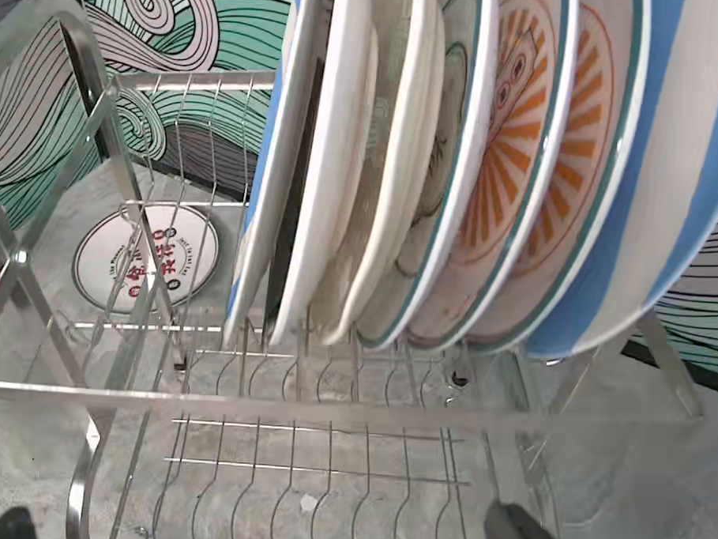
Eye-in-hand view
Is the dish rack at (x=300, y=503) less than 30 cm out from the lens? No.
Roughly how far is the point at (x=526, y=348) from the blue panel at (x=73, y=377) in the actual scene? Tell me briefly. I don't see any blue panel in this image.
Give a pixel on a sunburst plate, and its distance along the optical axis in centimetres. (x=577, y=132), 20.0 cm
Point to a striped plate, then give the depth in centimetres. (x=678, y=107), 20.6 cm
